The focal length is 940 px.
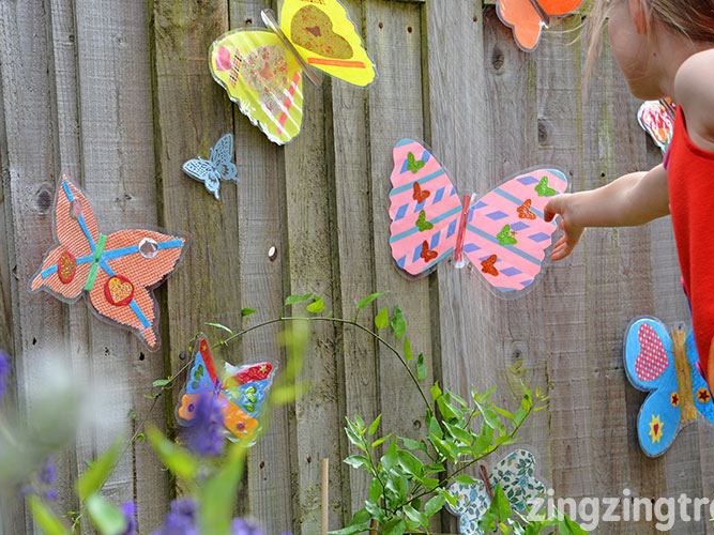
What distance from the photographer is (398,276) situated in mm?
2139

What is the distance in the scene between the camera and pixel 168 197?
1.85 m

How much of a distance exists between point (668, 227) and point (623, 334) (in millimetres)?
339

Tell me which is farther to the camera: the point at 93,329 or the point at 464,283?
the point at 464,283

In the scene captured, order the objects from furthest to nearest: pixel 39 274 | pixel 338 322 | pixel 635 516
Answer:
1. pixel 635 516
2. pixel 338 322
3. pixel 39 274

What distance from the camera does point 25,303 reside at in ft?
5.60

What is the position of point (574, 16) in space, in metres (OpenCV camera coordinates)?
(0.56, -0.65, 2.44)

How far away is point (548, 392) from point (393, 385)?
0.47 meters

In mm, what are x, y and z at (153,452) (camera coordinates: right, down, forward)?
(-397, 361, 1843)

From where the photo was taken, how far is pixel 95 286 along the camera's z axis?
177cm

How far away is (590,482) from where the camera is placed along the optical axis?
7.92ft

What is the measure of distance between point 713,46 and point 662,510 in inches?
59.2

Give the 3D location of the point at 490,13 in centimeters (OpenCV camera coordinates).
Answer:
(33, -62, 232)

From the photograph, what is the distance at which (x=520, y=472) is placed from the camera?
2285 mm

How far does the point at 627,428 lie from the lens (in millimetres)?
2476

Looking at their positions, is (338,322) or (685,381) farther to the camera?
(685,381)

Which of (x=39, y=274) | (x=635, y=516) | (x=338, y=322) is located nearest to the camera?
(x=39, y=274)

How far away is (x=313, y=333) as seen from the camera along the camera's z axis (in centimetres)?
203

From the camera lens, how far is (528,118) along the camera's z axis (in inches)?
92.8

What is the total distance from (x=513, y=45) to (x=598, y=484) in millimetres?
1138

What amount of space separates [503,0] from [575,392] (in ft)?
3.26

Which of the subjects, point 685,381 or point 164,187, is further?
point 685,381

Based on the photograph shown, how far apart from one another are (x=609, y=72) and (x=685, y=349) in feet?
2.53
